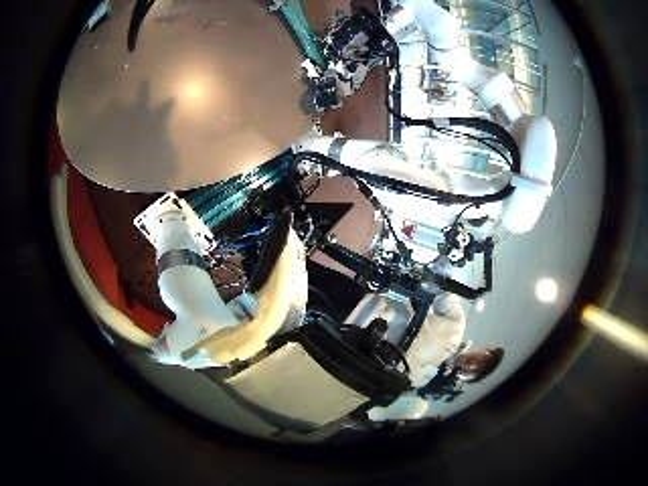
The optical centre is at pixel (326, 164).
Q1. Which of the spot at <197, 90> and the spot at <219, 130> is at the front, depth-wise?
A1. The spot at <197, 90> is nearer the lens.

Q2. depth from camera for the spot at <215, 49>
A2. 186 millimeters.

Q3. Find the difference in distance from the camera, the spot at <241, 189> versus the spot at <231, 158>.
A3. Approximately 101 millimeters.

Q4. Estimate the distance between the camera and the spot at <258, 33>.
A4. About 232 millimeters.

Q5. Give an estimate of the distance between the spot at <241, 189> and the spot at <197, 90>.
A5. Best guess: 260 millimeters.

Q6. Quick one: depth of the spot at <207, 49>?
A6. Roughly 175 millimeters from the viewpoint.

Q7. I want to know how far the spot at <258, 33> is from the spot at <207, 49>.
A7. Roughly 111 millimeters.

Q8. How far is it from the spot at <219, 130> over to the spot at <215, 49>?
A8. ~149 millimeters

